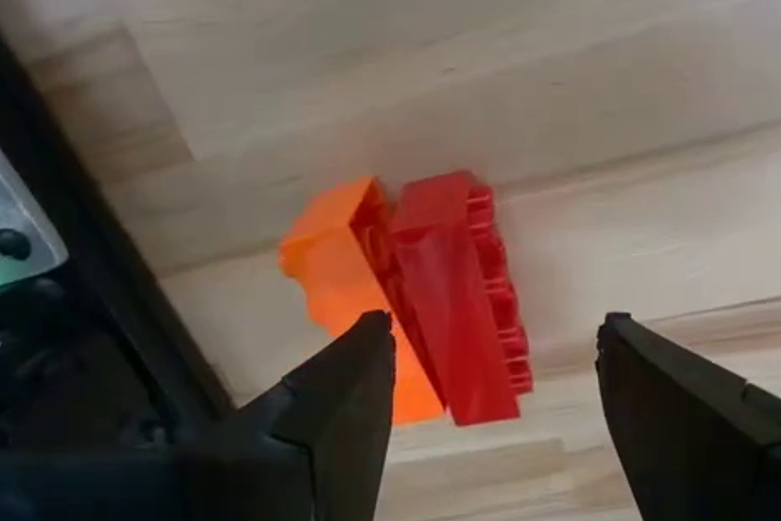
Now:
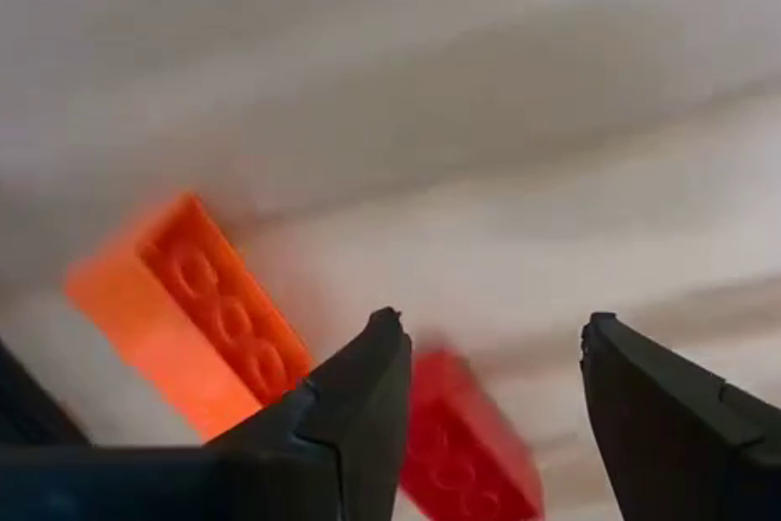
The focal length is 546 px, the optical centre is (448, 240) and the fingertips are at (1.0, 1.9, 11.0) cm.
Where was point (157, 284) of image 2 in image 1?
[359, 251]
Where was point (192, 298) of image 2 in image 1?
[379, 265]
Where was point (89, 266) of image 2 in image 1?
[302, 233]
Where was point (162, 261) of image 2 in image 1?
[358, 231]
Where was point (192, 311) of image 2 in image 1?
[380, 277]
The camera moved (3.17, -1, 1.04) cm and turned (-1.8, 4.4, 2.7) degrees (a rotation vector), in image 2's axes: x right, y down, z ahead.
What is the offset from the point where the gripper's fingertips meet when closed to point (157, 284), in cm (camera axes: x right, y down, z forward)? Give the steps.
Match in image 1: (359, 251)
Lens distortion: small
Without the rotation = (359, 251) rotated by (1.8, -4.4, -2.7) degrees = (316, 239)
Parallax in x = 316 - 157 = 159 px
Pixels from centre = 316 - 448 = -132 px
Depth = (focal length * move right - pixels from centre * move ahead) / parallax = (546 * 3.17 - (-132) * 1.04) / 159 = (1730.82 - (-137.28)) / 159 = 1868.1 / 159 = 11.7 cm
Right of the camera = (x - centre x) * depth / focal length = (157 - 448) * 11.7 / 546 = -6.2 cm
Down from the camera = (y - centre y) * depth / focal length = (284 - 240) * 11.7 / 546 = 0.9 cm
From the fingertips = (right, down, depth) - fingertips = (-6.2, 0.9, 11.7) - (1.0, 1.9, 11.0) = (-7.2, -1.0, 0.7) cm
Between the fingers? no
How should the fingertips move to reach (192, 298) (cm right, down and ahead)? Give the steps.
Match in image 1: (379, 265)
Lens distortion: small
Without the rotation = (379, 265) rotated by (1.8, -4.4, -2.7) degrees = (337, 252)
Parallax in x = 337 - 192 = 145 px
Pixels from centre = 337 - 448 = -111 px
Depth = (focal length * move right - pixels from centre * move ahead) / parallax = (546 * 3.17 - (-111) * 1.04) / 145 = (1730.82 - (-115.44)) / 145 = 1846.26 / 145 = 12.7 cm
Right of the camera = (x - centre x) * depth / focal length = (192 - 448) * 12.7 / 546 = -6.0 cm
Down from the camera = (y - centre y) * depth / focal length = (298 - 240) * 12.7 / 546 = 1.3 cm
From the fingertips = (right, down, depth) - fingertips = (-6.0, 1.3, 12.7) - (1.0, 1.9, 11.0) = (-7.0, -0.6, 1.7) cm
Between the fingers? no
